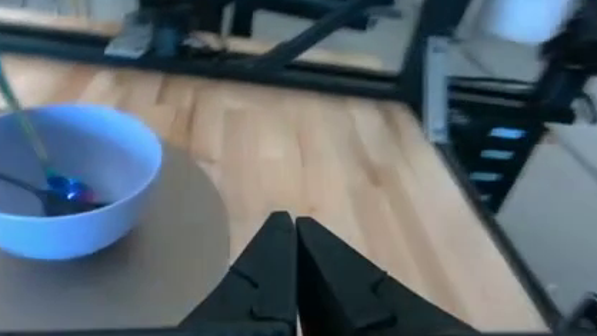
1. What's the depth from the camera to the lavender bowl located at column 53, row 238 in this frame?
282 mm
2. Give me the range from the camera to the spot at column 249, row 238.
408 mm
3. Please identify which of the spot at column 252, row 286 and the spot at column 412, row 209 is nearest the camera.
The spot at column 252, row 286
